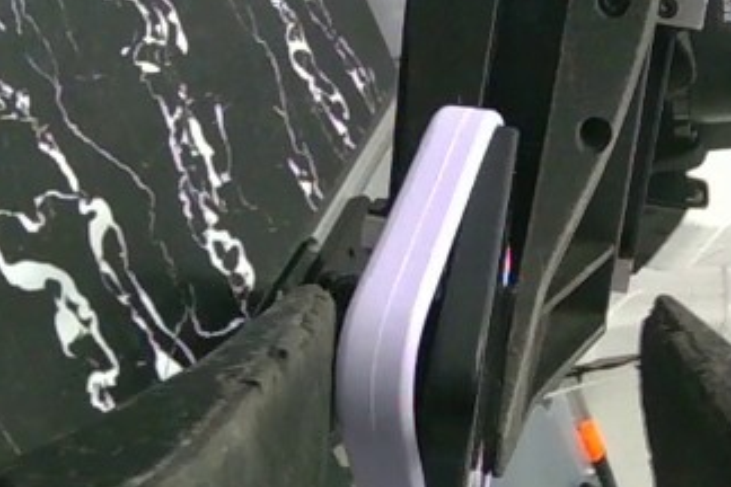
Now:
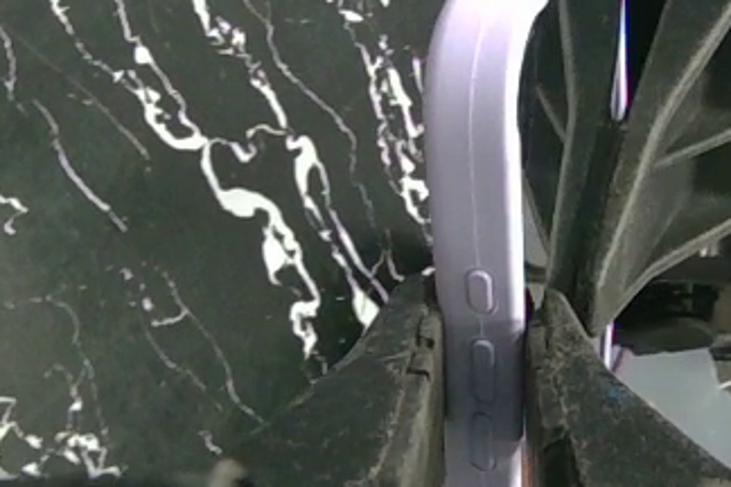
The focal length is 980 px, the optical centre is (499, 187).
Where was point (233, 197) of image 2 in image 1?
[21, 270]
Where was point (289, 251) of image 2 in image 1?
[85, 320]
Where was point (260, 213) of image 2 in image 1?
[51, 284]
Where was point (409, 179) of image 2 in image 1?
[213, 230]
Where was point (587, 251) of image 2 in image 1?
moved
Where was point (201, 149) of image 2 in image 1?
out of view
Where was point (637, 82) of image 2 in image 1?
moved
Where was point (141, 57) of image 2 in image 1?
out of view
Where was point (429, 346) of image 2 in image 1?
on the gripper
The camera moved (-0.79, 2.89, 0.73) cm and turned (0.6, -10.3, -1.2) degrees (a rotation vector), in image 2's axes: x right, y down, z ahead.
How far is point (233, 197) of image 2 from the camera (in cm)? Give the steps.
In image 1: (21, 270)
Lens distortion: small
With the camera's turn undone = (21, 270) rotated by (-0.6, 10.3, 1.2) degrees = (222, 267)
Disparity in y = 267 - 197 = 70 px
Pixels from centre = 267 - 187 = 80 px
Depth = (focal length × move down - pixels from centre × move ahead) / disparity = (980 × 2.89 - 80 × 0.73) / 70 = (2832.2 - 58.4) / 70 = 2773.8 / 70 = 39.6 cm
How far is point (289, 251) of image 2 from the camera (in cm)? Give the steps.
In image 1: (85, 320)
Lens distortion: small
With the camera's turn undone = (85, 320) rotated by (-0.6, 10.3, 1.2) degrees = (277, 316)
Disparity in y = 316 - 251 = 65 px
Pixels from centre = 316 - 187 = 129 px
Depth = (focal length × move down - pixels from centre × move ahead) / disparity = (980 × 2.89 - 129 × 0.73) / 65 = (2832.2 - 94.17) / 65 = 2738.03 / 65 = 42.1 cm
